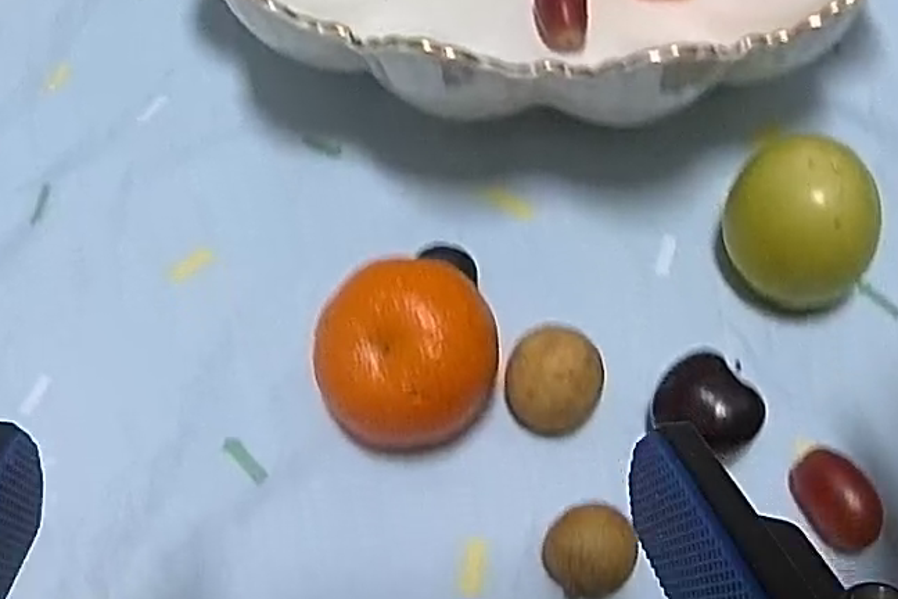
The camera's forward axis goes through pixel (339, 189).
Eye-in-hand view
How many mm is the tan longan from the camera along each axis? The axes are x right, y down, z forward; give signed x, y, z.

(55, 43, 205)

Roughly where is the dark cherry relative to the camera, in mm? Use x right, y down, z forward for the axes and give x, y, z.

(93, 48, 194)

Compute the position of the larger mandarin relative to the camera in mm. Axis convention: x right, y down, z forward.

(17, 35, 201)

